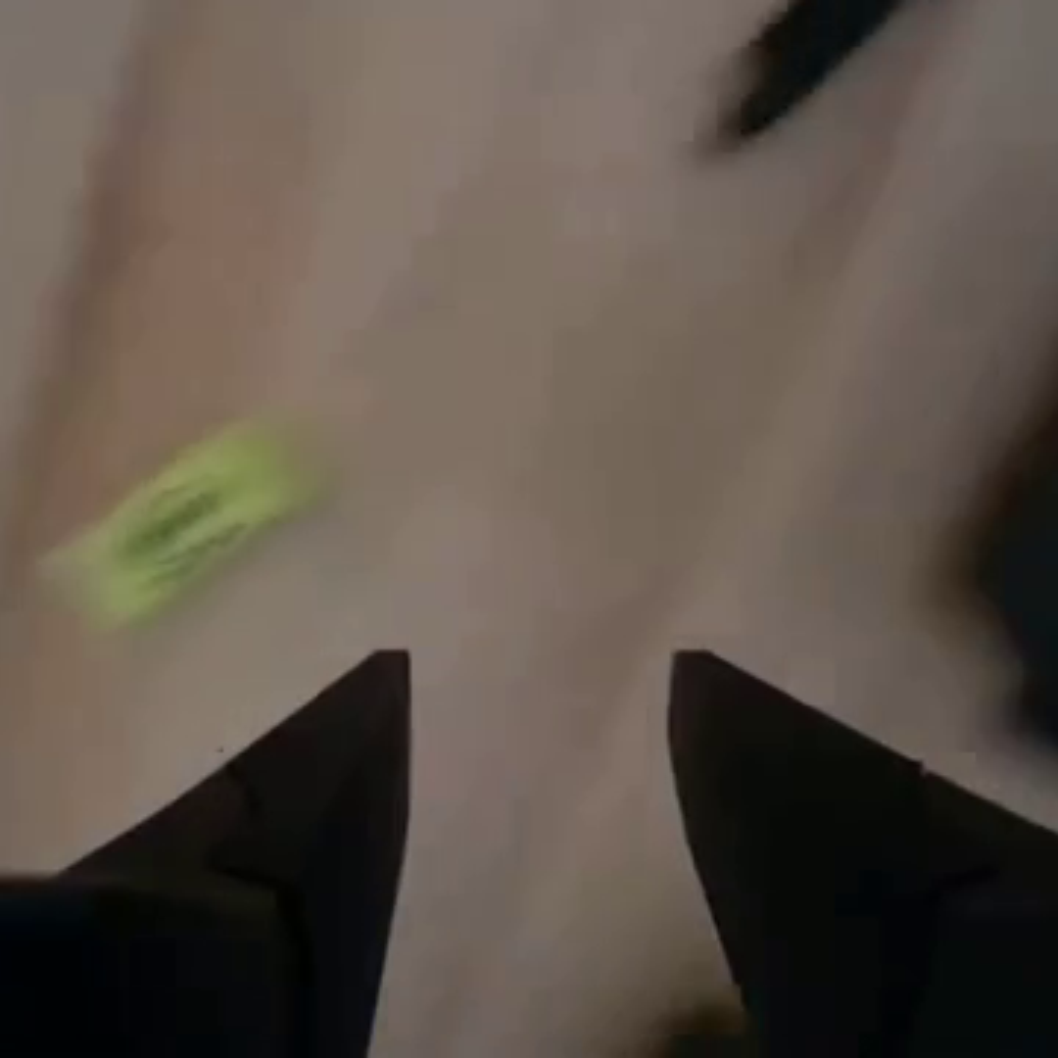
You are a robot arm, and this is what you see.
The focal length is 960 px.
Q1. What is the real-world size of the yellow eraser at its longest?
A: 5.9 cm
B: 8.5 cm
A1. A

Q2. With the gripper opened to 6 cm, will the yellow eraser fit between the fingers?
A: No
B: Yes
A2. B

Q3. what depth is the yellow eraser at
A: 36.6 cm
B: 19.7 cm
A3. B

